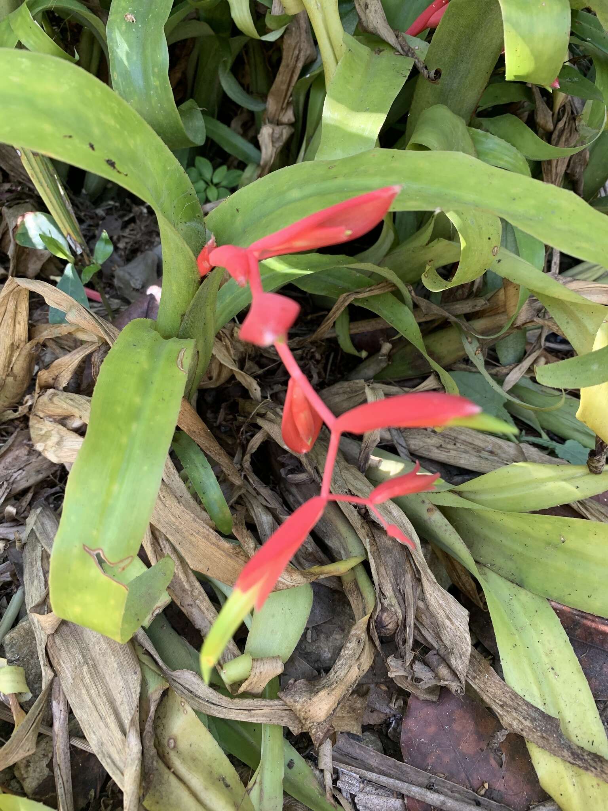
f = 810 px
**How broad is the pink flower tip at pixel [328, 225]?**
Probably around 1.6 centimeters.

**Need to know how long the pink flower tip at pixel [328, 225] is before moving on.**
Maybe 6.5 centimeters.

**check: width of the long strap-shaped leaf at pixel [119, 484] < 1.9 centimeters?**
nope

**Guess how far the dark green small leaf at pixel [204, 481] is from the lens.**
Approximately 53.5 centimeters.

